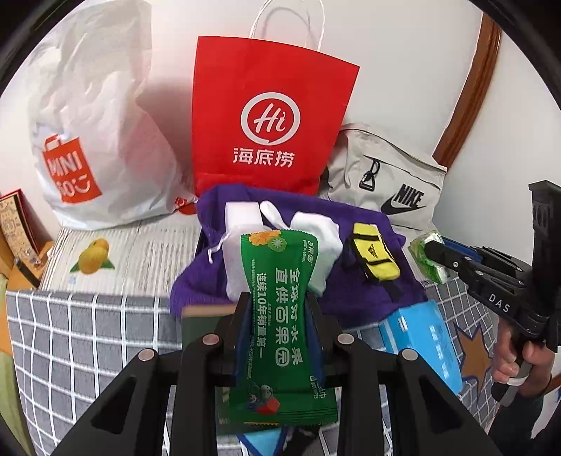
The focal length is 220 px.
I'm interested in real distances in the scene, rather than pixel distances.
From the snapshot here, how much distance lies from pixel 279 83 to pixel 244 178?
166mm

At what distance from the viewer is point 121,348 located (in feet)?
0.57

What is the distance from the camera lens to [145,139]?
0.705ft

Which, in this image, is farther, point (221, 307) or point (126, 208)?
point (126, 208)

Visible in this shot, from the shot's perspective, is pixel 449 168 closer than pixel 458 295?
No

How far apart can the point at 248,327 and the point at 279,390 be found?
0.117 feet

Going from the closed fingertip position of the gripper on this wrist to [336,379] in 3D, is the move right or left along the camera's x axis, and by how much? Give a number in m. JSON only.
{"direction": "right", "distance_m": 0.022}

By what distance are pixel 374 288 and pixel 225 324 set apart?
0.924 feet

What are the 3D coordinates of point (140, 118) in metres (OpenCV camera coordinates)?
(-0.167, -0.154, 0.191)

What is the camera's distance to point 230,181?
1.134ft

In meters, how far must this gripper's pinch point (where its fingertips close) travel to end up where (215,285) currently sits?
0.12

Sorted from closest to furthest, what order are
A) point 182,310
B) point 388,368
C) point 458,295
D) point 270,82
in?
point 388,368, point 182,310, point 270,82, point 458,295

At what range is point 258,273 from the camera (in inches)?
4.93

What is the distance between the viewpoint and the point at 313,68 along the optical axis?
0.22 m

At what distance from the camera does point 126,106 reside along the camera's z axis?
15.3cm

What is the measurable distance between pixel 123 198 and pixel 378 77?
54.1cm

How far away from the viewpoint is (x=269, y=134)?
289 millimetres

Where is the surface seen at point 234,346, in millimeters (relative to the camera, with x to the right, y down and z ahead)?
(-16, 40, 75)

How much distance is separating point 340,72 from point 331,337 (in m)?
0.32

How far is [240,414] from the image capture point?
3.06 inches

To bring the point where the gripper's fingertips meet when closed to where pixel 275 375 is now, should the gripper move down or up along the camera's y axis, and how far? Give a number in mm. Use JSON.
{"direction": "down", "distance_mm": 30}

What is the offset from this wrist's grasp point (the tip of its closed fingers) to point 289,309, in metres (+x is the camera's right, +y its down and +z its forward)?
(0.007, 0.001, -0.018)

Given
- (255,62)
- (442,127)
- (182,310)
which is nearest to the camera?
(182,310)

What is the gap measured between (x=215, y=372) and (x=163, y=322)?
0.18 meters

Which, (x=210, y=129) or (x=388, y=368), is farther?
(x=210, y=129)

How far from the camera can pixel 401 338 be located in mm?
222

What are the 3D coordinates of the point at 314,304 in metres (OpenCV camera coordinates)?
(0.020, 0.031, 0.108)
